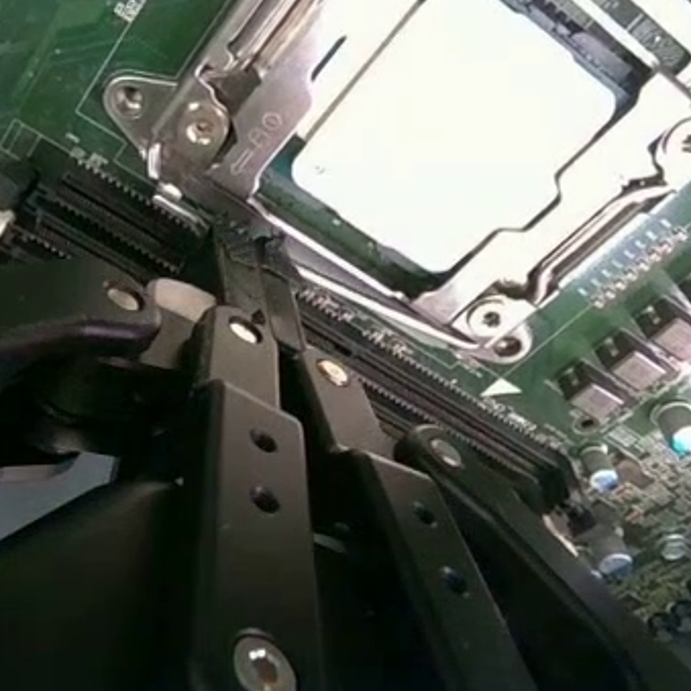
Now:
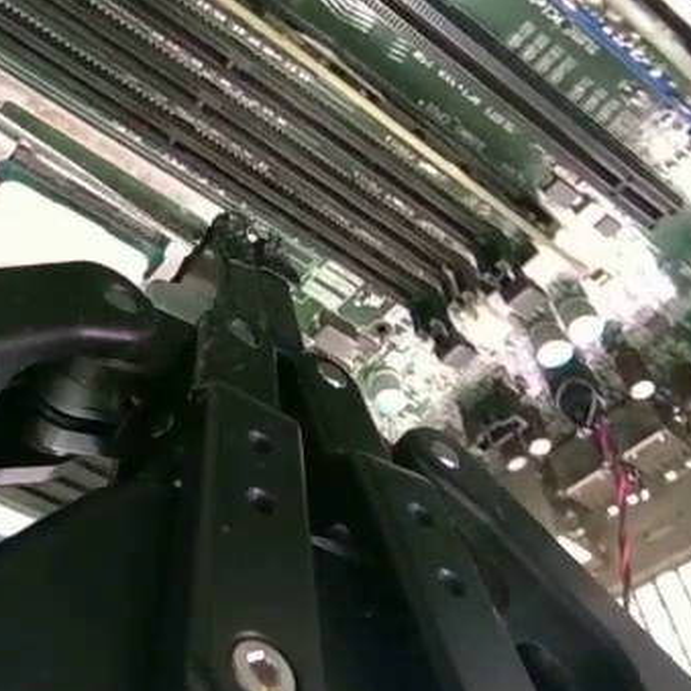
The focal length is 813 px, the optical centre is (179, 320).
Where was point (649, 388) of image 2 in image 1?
out of view
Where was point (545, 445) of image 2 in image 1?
out of view
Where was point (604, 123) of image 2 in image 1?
out of view
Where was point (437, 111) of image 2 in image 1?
out of view
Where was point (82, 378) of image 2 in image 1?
moved
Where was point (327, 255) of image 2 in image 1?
out of view
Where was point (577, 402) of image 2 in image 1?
out of view
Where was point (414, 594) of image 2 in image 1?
on the gripper
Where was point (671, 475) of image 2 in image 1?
out of view
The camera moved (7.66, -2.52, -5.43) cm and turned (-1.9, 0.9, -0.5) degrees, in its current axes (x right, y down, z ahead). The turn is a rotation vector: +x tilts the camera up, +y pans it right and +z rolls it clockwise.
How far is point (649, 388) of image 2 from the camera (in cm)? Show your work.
In image 1: out of view, so can't triangulate
Depth: about 19.5 cm
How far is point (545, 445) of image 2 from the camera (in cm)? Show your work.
In image 1: out of view, so can't triangulate
Depth: about 20.9 cm
